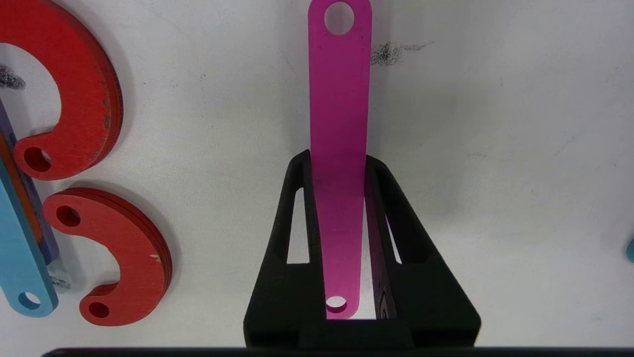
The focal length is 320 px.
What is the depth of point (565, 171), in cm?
12.6
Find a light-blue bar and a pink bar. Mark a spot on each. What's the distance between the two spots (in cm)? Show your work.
Light-blue bar: pixel (20, 248), depth ≈ 13.2 cm
Pink bar: pixel (339, 99), depth ≈ 10.0 cm
Difference across the image ≈ 14.1 cm
Depth difference = 13.2 − 10.0 = 3.2 cm
Straight-line distance = √(difference across the image² + depth difference²) = √(14.1² + 3.2²) = 14.5 cm
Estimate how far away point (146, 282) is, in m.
0.142
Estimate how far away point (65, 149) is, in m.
0.120
